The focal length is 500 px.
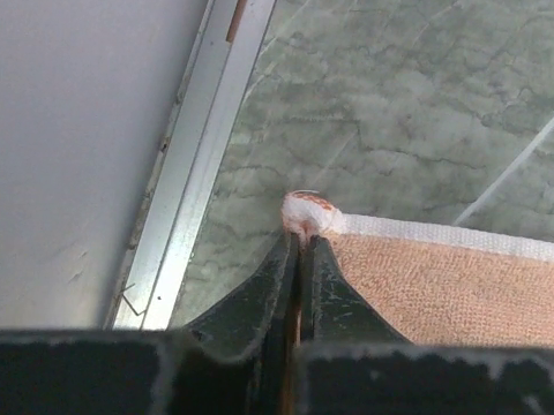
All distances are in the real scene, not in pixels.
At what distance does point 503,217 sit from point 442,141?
0.101 ft

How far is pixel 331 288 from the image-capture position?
3.92 inches

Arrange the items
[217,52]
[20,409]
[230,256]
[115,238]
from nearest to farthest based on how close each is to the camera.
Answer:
[20,409], [230,256], [217,52], [115,238]

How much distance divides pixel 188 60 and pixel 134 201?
0.062 m

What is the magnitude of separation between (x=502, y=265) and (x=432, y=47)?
71 mm

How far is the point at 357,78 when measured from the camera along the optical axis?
14.9 cm

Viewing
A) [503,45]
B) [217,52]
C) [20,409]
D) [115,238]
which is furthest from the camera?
[115,238]

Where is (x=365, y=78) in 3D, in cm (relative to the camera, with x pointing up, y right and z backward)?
(3.9, 2.7, -14.9)

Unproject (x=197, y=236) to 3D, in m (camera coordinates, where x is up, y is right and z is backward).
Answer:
(-0.009, -0.025, -0.166)

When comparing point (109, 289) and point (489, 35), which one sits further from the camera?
point (109, 289)

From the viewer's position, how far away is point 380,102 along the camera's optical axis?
14.9 cm

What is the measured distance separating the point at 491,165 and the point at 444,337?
56 mm

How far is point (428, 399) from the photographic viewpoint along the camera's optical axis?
0.031 metres

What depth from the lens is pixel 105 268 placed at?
220mm

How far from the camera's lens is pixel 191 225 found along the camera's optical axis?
17.1 cm

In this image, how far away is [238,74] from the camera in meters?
0.160

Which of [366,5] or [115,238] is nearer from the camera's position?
[366,5]

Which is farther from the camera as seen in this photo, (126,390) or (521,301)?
(521,301)

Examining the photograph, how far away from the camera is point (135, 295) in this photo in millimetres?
219

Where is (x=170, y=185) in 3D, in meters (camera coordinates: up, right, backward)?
(0.009, -0.042, -0.207)

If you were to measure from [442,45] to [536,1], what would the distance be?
0.030 meters

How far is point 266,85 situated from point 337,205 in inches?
1.71

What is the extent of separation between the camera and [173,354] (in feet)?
0.116
